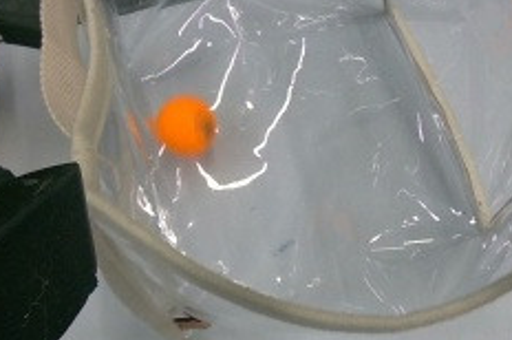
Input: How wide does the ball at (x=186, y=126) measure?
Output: I'd estimate 1.7 inches.
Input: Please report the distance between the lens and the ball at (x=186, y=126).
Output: The depth is 13.6 inches.
